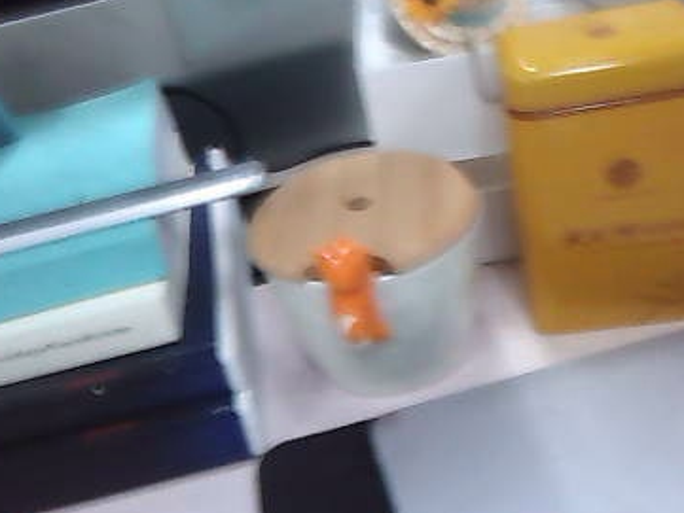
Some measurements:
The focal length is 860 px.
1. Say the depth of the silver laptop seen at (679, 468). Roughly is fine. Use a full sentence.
From the viewpoint of this photo, the silver laptop seen at (679, 468) is 30 centimetres away.
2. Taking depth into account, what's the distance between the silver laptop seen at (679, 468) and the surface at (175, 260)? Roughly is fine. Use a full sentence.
distance from the silver laptop seen at (679, 468) to the surface at (175, 260) is roughly 23 centimetres
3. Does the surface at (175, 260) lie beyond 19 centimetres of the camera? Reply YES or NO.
YES
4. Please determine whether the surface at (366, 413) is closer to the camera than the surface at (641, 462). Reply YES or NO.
NO
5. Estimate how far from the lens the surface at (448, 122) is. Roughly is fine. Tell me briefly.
The depth at the surface at (448, 122) is 42 centimetres.
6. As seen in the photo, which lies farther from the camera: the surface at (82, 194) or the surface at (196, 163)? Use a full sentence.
As for the surface at (82, 194) and the surface at (196, 163), the farther away is the surface at (196, 163).
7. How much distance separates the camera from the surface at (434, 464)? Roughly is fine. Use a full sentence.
As far as I can tell, the surface at (434, 464) is 33 centimetres from the camera.
